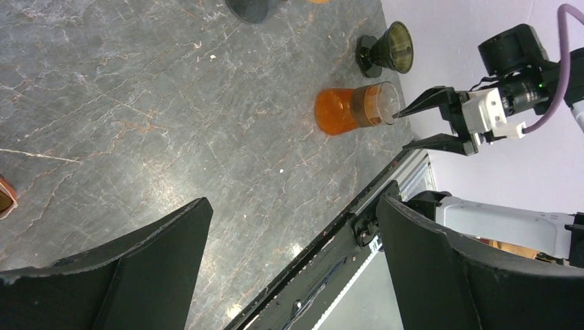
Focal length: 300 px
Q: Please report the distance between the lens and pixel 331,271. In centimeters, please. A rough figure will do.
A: 58 centimeters
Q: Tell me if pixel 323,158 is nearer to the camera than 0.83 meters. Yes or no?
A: yes
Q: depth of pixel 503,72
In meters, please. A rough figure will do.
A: 0.44 meters
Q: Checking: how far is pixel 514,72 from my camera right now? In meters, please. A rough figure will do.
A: 0.43 meters
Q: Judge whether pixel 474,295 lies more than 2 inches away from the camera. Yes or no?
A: yes
